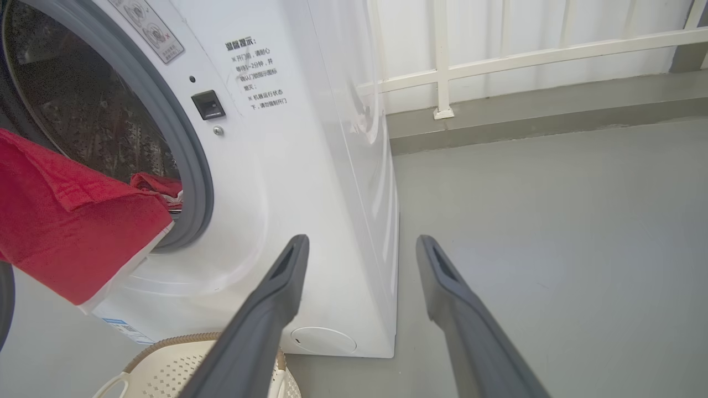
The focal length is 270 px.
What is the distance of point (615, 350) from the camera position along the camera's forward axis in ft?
1.227

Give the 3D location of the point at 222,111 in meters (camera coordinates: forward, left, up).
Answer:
(0.222, 0.108, 0.072)

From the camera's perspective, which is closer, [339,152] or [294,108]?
[294,108]

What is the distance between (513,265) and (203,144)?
56.5 centimetres

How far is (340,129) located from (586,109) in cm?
94.3

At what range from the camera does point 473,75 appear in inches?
34.99

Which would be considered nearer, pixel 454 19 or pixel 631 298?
pixel 631 298

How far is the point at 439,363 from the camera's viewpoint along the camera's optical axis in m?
0.426

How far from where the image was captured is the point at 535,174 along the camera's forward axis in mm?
723

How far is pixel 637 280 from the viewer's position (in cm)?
44.1

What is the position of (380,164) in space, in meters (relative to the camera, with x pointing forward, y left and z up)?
(0.433, -0.044, 0.054)

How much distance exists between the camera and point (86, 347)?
2.055ft

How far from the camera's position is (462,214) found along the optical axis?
2.212ft

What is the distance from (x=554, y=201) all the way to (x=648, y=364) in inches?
14.52

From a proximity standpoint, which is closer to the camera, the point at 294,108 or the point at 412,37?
the point at 294,108

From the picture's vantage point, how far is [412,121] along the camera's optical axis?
99.8cm

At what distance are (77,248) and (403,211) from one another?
63.2 cm
